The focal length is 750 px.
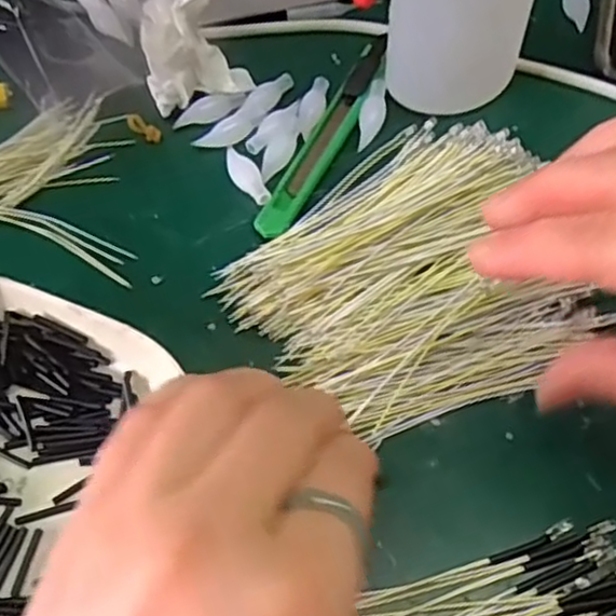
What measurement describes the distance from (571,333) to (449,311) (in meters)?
0.042

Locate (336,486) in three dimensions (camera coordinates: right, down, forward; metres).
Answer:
(0.006, 0.037, 0.156)

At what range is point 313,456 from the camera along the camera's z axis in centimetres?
16.0

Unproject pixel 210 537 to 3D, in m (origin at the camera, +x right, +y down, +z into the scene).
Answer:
(-0.017, 0.041, 0.133)

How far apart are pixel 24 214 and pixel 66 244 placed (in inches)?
0.91

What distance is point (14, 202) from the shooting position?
297 millimetres

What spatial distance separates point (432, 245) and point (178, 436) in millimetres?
146

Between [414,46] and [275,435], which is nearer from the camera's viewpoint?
[275,435]

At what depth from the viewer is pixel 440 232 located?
0.274m

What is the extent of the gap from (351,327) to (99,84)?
6.48 inches

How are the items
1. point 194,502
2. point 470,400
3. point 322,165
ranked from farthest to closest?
point 322,165
point 470,400
point 194,502

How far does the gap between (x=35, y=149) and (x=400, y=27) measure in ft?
0.501

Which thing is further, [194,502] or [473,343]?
[473,343]

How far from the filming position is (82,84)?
327mm

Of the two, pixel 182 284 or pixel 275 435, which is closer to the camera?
pixel 275 435

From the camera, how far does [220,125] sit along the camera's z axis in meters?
0.314

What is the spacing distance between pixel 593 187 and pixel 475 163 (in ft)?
0.326

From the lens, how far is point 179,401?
0.535 ft

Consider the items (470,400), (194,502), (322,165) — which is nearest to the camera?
(194,502)

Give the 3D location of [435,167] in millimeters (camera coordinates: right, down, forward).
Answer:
(48, -53, 287)

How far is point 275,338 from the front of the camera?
0.868 feet

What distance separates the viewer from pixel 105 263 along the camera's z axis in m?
0.283

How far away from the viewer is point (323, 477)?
0.157 metres
